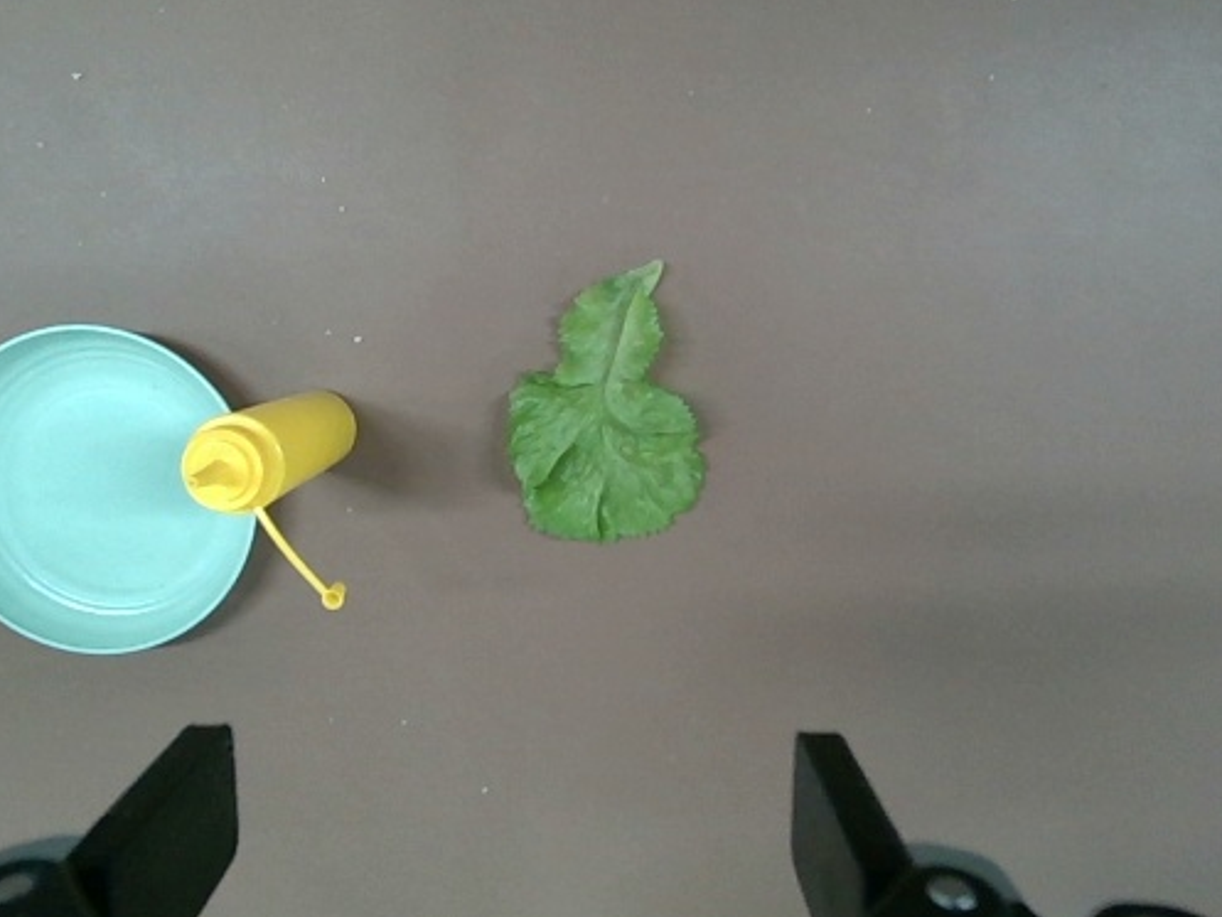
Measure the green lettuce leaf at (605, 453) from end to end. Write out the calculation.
Real span ≈ 14.3 cm
Edge pixels: (573, 304), (624, 537)
Span in pixels = √((624 − 573)² + (537 − 304)²) = 239 px
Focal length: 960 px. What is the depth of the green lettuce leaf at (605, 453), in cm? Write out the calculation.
Depth = focal length × real span ÷ span in pixels = 960 × 14.3 ÷ 239 = 57.4 cm
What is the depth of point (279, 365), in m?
0.572
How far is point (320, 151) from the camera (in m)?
0.557
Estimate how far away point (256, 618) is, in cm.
59.2
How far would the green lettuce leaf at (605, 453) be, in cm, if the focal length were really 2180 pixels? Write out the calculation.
Depth = focal length × real span ÷ span in pixels = 2180 × 14.3 ÷ 239 = 130.4 cm
